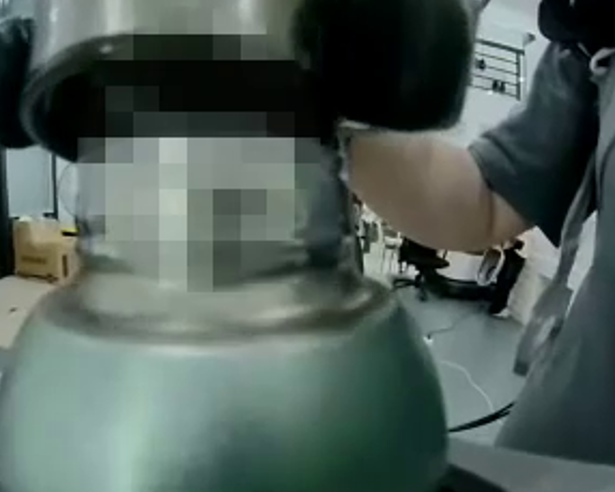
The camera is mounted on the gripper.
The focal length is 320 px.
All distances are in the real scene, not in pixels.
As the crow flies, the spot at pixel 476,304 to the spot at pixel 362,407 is 15.8 feet.
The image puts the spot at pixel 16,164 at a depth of 9.8 feet.
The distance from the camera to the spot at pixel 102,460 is 0.2 feet.
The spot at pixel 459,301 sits 14.1 feet from the camera.
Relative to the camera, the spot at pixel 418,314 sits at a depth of 12.0 feet.
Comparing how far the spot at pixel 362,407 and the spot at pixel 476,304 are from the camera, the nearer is the spot at pixel 362,407.
